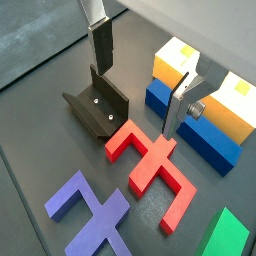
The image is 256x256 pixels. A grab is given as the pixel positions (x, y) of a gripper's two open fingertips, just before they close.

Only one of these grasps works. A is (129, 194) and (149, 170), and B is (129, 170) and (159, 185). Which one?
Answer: B

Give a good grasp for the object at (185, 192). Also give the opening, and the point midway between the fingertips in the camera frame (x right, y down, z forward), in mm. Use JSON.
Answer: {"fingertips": [[133, 158], [159, 191]], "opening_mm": 67, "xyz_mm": [39, 65, 289]}

